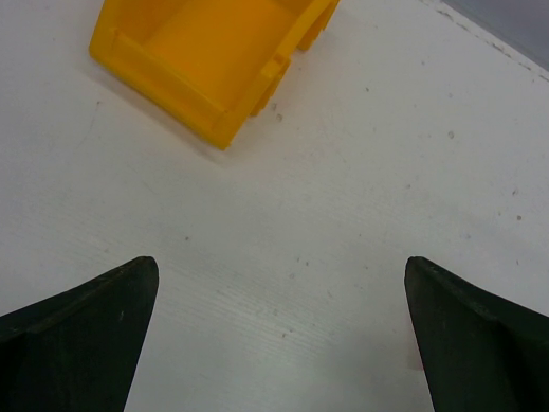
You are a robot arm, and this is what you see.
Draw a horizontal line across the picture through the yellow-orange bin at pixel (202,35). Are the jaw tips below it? yes
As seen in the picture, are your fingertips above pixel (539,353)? yes
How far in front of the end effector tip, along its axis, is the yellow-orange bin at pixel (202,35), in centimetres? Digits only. 27.5
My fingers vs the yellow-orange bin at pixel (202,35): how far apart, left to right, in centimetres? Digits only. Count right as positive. -7.4
